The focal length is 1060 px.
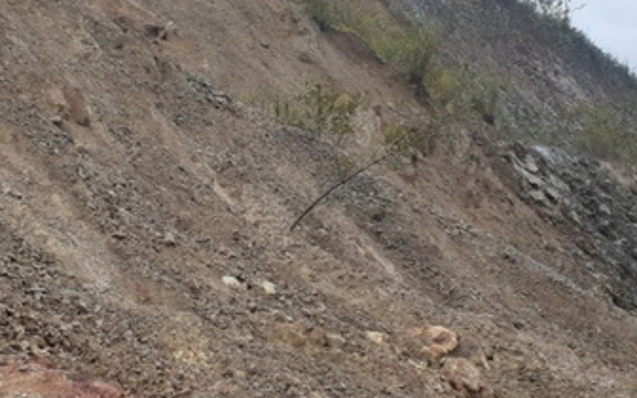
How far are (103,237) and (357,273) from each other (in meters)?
5.81

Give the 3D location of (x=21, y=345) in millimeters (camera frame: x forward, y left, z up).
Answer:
(10477, 3002, -1482)

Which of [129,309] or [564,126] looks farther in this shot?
[564,126]

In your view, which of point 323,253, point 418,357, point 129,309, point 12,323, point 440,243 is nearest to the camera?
point 12,323

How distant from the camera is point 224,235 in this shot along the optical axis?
18442 mm

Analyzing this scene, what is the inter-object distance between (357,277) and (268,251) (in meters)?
1.81

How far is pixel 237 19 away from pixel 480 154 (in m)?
9.54

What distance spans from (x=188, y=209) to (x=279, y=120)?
859cm

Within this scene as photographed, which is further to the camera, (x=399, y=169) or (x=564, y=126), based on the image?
(x=564, y=126)

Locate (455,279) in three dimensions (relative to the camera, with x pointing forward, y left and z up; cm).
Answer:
(2392, -309, -183)

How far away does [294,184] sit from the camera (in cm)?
2316

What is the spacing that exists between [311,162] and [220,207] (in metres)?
5.71

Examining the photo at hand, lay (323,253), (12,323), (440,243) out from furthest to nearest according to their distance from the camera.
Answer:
(440,243), (323,253), (12,323)

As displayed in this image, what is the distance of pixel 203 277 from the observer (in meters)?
16.0

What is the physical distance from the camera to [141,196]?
1778 centimetres

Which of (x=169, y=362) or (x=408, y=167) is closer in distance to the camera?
(x=169, y=362)

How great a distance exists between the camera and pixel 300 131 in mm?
26459

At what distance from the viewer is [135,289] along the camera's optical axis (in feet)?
47.3

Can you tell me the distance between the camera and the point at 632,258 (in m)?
38.5

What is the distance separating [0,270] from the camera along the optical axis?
12.1 meters

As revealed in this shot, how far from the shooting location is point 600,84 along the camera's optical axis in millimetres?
54334

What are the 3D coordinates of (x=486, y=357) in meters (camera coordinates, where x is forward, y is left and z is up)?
(17.92, -2.85, -2.69)

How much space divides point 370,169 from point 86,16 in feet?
26.6
